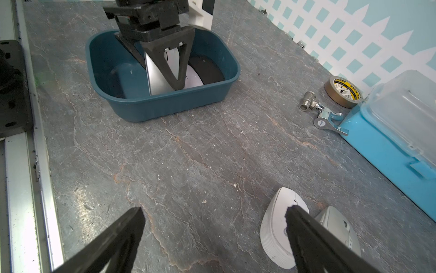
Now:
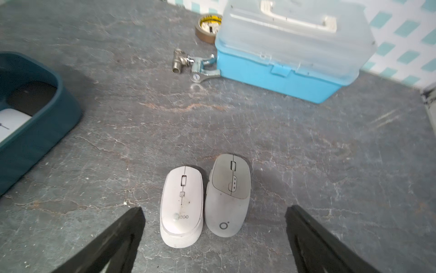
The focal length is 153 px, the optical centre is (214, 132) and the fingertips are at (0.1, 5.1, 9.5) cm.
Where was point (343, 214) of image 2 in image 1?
out of view
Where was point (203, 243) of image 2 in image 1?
out of view
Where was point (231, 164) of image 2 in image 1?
[346, 224]
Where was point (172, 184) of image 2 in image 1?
[285, 202]
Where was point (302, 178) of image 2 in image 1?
out of view
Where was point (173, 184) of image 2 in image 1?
[286, 201]
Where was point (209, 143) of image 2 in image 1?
[315, 186]
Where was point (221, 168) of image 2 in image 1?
[337, 221]
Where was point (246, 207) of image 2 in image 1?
out of view
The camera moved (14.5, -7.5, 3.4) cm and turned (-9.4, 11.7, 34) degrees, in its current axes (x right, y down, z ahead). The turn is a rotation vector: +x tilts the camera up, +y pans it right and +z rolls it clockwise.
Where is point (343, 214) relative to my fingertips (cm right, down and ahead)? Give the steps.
In image 1: out of view, so can't triangulate
Estimated depth: about 24.8 cm
Right of the camera: about 20.9 cm
Down from the camera: about 12.5 cm
From the fingertips = (right, down, depth) - fingertips = (20.9, 12.5, 24.8) - (0.1, 5.1, 9.5) = (20.8, 7.4, 15.3) cm
Is that point where the fingertips would close? no
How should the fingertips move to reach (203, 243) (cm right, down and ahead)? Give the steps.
In image 1: out of view, so can't triangulate
Estimated depth: about 21.4 cm
Right of the camera: about -1.6 cm
Down from the camera: about 14.6 cm
From the fingertips = (right, down, depth) - fingertips = (-1.6, 14.6, 21.4) - (0.1, 5.1, 9.5) = (-1.7, 9.5, 11.9) cm
Is that point where the fingertips would close? no
